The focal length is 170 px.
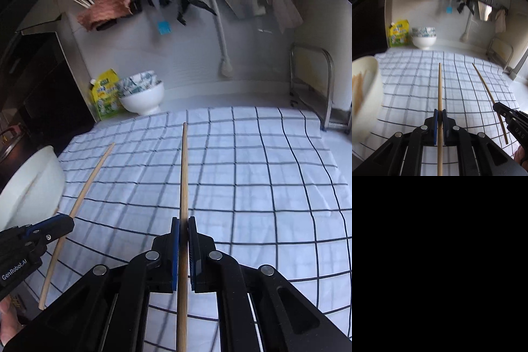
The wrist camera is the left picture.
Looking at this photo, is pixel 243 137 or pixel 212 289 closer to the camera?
pixel 212 289

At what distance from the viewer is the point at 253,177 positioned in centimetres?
20.0

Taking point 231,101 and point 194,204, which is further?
point 231,101

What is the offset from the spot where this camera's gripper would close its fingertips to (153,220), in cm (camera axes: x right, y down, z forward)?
(-3.4, 1.1, 6.9)

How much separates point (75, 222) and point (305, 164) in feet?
1.186

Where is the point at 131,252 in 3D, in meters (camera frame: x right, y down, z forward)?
(-0.051, 0.086, 0.170)

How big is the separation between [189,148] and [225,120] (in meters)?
0.097

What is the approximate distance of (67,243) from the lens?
19.9 centimetres

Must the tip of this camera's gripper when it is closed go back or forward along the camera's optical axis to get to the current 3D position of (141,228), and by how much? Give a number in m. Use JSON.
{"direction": "forward", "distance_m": 0.064}

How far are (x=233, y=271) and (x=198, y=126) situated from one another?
293 millimetres

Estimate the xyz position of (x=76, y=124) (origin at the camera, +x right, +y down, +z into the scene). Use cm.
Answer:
(-40.6, -21.4, 56.9)

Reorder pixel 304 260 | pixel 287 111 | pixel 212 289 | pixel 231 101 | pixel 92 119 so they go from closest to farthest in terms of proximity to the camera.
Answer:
pixel 212 289 → pixel 304 260 → pixel 287 111 → pixel 231 101 → pixel 92 119

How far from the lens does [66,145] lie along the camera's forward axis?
520 millimetres

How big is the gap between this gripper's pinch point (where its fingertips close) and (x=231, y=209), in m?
0.076

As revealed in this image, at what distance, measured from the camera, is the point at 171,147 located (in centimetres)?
29.7

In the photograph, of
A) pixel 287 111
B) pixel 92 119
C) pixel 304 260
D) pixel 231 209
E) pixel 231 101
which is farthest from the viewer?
pixel 92 119

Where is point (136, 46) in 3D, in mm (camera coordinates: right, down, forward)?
(-128, -409, 394)

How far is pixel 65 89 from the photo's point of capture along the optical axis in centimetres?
45.2

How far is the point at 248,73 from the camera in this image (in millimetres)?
381

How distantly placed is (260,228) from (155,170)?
0.566ft

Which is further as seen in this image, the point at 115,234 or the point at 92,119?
the point at 92,119

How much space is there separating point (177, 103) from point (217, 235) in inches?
16.47

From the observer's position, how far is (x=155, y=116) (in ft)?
1.214

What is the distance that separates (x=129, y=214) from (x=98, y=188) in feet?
0.316

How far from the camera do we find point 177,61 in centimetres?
41.5

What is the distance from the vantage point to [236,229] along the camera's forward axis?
15.9cm

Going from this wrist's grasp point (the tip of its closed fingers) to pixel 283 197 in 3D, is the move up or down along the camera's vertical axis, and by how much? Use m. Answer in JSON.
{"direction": "up", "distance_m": 0.019}
